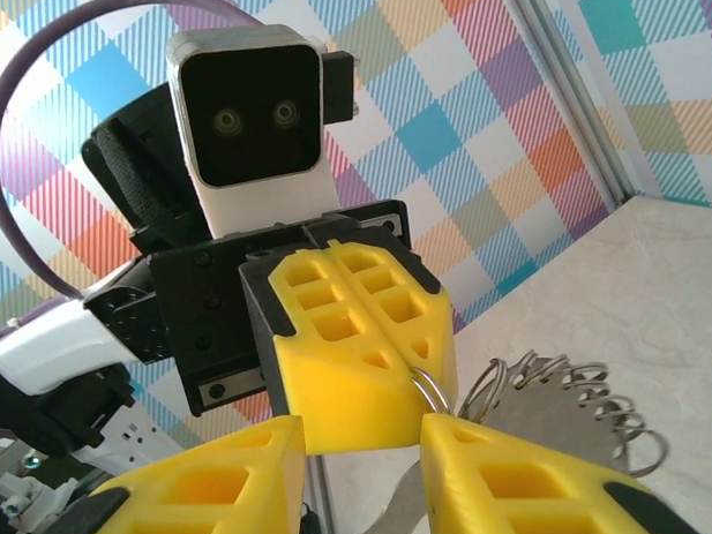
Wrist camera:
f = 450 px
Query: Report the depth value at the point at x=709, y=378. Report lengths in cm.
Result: Roughly 47.2 cm.
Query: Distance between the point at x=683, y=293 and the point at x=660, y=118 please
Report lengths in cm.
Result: It comes to 26.9 cm.
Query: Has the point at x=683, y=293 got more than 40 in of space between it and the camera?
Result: no
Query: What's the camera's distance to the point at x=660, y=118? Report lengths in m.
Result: It's 0.662 m away.
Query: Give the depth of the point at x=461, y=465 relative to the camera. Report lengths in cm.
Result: Looks like 6.9 cm.
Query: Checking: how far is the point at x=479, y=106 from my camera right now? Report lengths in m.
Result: 0.762 m from the camera.
